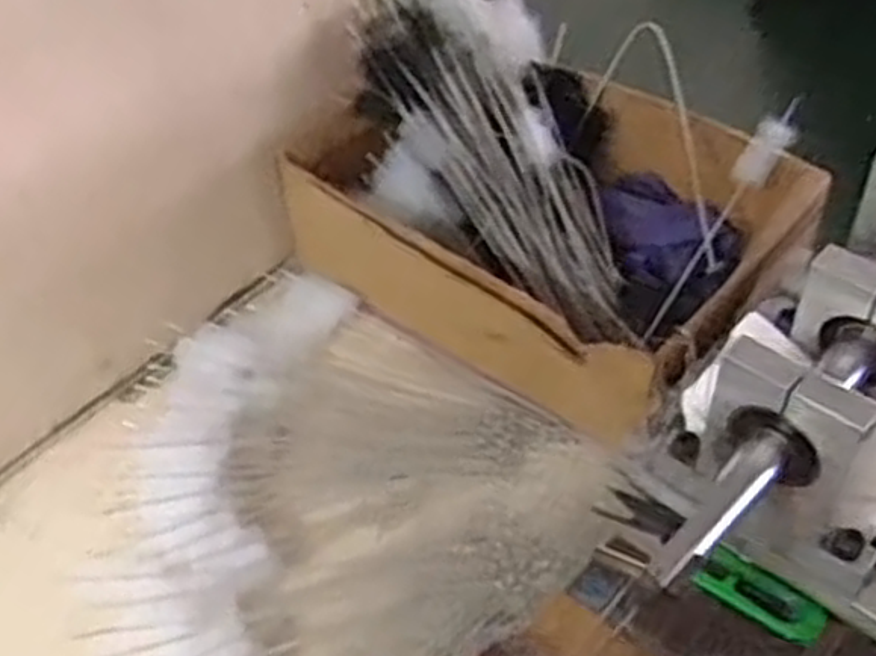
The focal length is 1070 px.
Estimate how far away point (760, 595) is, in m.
0.49
